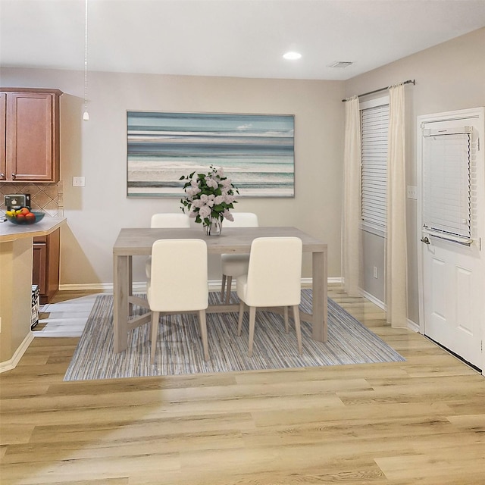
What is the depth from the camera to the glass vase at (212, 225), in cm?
468.4
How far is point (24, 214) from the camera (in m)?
3.912
